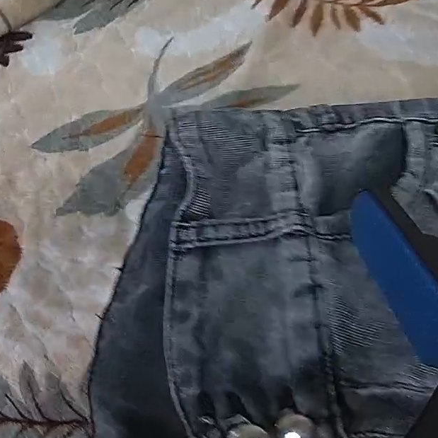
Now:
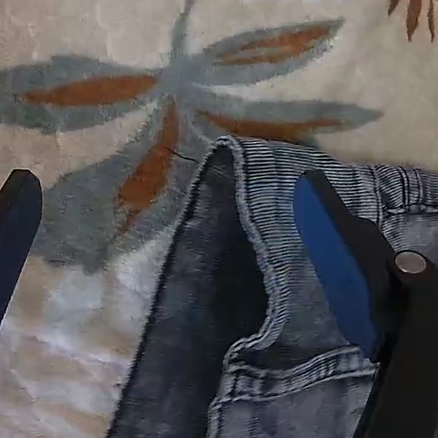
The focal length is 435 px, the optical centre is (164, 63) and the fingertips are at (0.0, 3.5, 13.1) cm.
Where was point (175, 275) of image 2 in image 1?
[154, 200]
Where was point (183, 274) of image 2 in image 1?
[160, 198]
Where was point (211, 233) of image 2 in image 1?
[175, 172]
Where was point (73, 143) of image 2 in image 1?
[97, 151]
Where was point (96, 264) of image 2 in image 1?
[113, 210]
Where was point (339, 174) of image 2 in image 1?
[248, 116]
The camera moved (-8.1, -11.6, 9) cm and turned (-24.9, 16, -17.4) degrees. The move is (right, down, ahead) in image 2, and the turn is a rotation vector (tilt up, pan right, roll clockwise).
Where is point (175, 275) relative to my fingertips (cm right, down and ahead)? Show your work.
Match in image 1: (154, 200)
Lens distortion: noticeable, but triangulation still works here
With the camera's turn undone = (154, 200) rotated by (24.9, -16, 17.4) degrees = (18, -19)
Shift in y = -19 − 275 = -294 px
Pixels from centre = -19 − 63 = -82 px
Depth = (focal length × move down − pixels from centre × move ahead) ÷ shift = (435 × (-11.6) − (-82) × 9) ÷ (-294) = (-5046 − (-738)) ÷ (-294) = -4308 ÷ (-294) = 14.7 cm
Right of the camera ≈ 0.4 cm
Down from the camera ≈ 7.8 cm
Offset = (right, down, depth) − fingertips = (0.4, 7.8, 14.7) − (0.0, 3.5, 13.1) = (0.4, 4.3, 1.6) cm
Would closing now pinch that exact spot? no
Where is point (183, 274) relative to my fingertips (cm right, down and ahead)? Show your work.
Match in image 1: (160, 198)
Lens distortion: noticeable, but triangulation still works here
With the camera's turn undone = (160, 198) rotated by (24.9, -16, 17.4) degrees = (25, -19)
Shift in y = -19 − 274 = -293 px
Pixels from centre = -19 − 63 = -82 px
Depth = (focal length × move down − pixels from centre × move ahead) ÷ shift = (435 × (-11.6) − (-82) × 9) ÷ (-293) = (-5046 − (-738)) ÷ (-293) = -4308 ÷ (-293) = 14.7 cm
Right of the camera ≈ 0.7 cm
Down from the camera ≈ 7.8 cm
Offset = (right, down, depth) − fingertips = (0.7, 7.8, 14.7) − (0.0, 3.5, 13.1) = (0.7, 4.3, 1.6) cm
Would closing now pinch that exact spot? no
